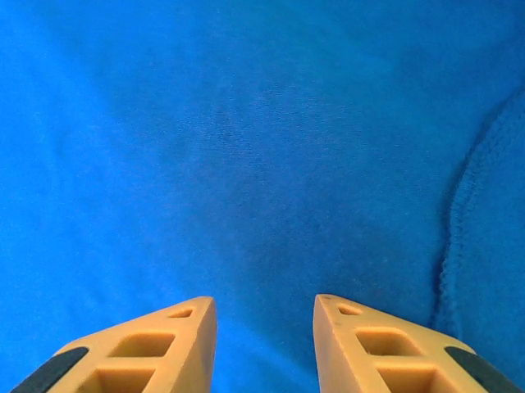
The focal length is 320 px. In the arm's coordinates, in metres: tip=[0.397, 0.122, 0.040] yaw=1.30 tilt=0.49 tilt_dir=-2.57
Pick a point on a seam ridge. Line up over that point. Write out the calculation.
Seam ridge: pixel (453, 237)
Going straight down, the gripper lands at: (287, 285)
Offset right in the image ≈ 0.050 m
Offset up in the image ≈ 0.021 m
Image right, in the arm's axes = (cos(yaw), sin(yaw)) = (cos(1.30), sin(1.30)) = (0.267, 0.964)
Image up, in the arm's axes = (-sin(yaw), cos(yaw)) = (-0.964, 0.267)
Move = offset right * image right + offset up * image up = 0.050 * (0.267, 0.964) + 0.021 * (-0.964, 0.267) = (-0.007, 0.054) m
Target = tip + move = (0.397, 0.122) + (-0.007, 0.054) = (0.390, 0.176) m
Length of the move = sqrt((-0.007)^2 + 0.054^2) = 0.054 m
Lined up already (within 0.02 m)? 0.054 >= 0.02, so no
